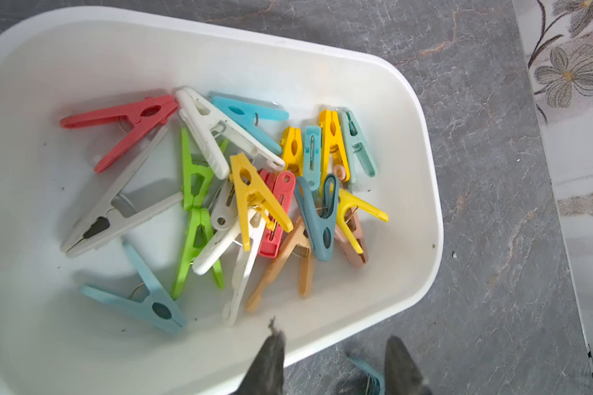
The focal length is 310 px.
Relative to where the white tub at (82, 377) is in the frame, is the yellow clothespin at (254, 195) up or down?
up
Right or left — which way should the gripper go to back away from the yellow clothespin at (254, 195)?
right
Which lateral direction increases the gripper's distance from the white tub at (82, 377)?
right
